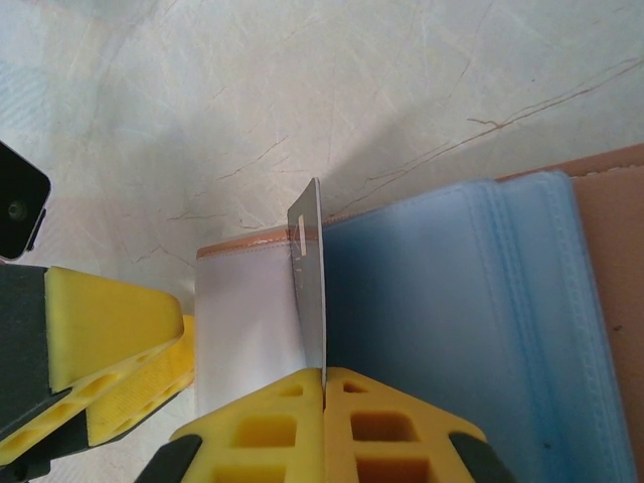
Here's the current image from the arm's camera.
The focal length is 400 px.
**Question:** Which object, the surface at (x=159, y=119) or the surface at (x=105, y=182), has more distance to the camera?
**Answer:** the surface at (x=105, y=182)

**Question:** delta depth the surface at (x=252, y=181) vs the surface at (x=254, y=415)?
**Answer:** ~3.1 inches

**Question:** What depth does the camera see the surface at (x=627, y=312) at?
**Answer:** ~2.9 inches

